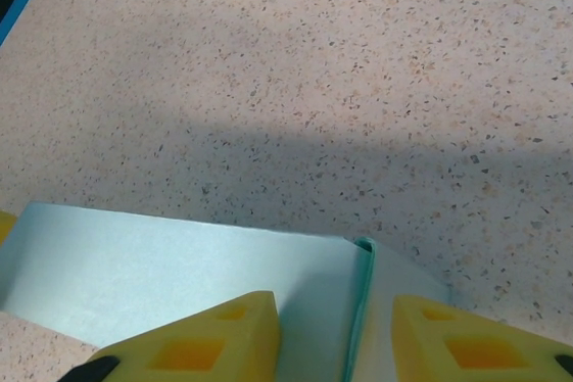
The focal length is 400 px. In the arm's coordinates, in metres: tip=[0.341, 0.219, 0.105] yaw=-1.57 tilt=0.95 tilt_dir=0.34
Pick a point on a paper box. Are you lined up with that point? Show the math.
Paper box: pixel (133, 270)
Spot straight below the gripper: (334, 315)
Gap right in the image ≈ -0.065 m
Gap up in the image ≈ 0.015 m
Image right, in the arm's axes = (cos(yaw), sin(yaw)) = (cos(-1.57), sin(-1.57)) = (0.001, -1.000)
Image up, in the arm's axes = (-sin(yaw), cos(yaw)) = (1.000, 0.001)
Move = gap right × image right + gap up × image up = -0.065 × (0.001, -1.000) + 0.015 × (1.000, 0.001) = (0.015, 0.065) m
New position = tip + move = (0.341, 0.219) + (0.015, 0.065) = (0.356, 0.284) m
Distance to move = √(0.015² + 0.065²) = 0.067 m
Lined up (within 0.02 m)? 0.067 ≥ 0.02, so no
